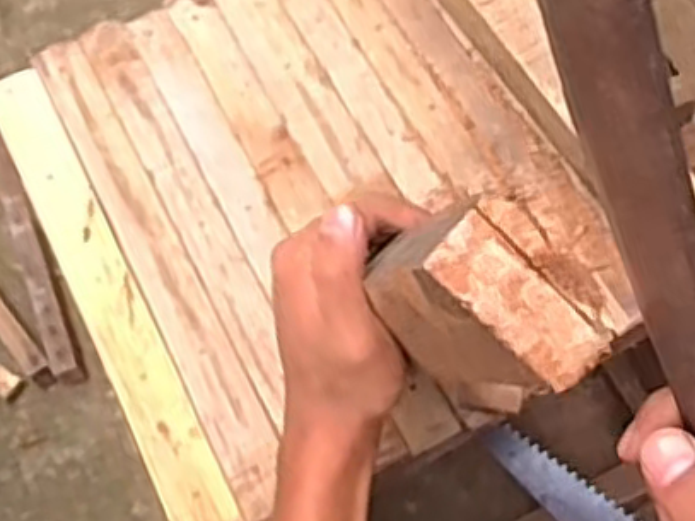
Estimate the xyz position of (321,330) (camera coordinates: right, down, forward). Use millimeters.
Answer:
(-9, 29, 446)

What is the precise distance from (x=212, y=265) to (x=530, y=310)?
1.362 ft

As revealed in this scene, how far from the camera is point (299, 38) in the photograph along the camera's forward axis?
772mm

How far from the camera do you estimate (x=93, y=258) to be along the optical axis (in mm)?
713

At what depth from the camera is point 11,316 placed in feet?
3.808

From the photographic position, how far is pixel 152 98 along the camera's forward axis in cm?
76.6

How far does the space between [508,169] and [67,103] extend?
309mm

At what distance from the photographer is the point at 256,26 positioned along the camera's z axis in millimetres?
784

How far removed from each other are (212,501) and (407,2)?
0.371m

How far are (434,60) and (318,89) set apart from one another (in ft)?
0.270

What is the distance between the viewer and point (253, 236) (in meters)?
0.699

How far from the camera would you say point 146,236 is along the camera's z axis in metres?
0.715

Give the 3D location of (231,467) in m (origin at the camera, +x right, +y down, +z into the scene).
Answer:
(-0.064, 0.121, 0.629)

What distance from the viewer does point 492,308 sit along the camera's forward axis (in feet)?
0.991

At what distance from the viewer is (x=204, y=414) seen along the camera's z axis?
2.133 ft

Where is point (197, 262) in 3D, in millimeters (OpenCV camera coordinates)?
(-91, 2, 700)

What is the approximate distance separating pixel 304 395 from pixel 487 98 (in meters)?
0.312
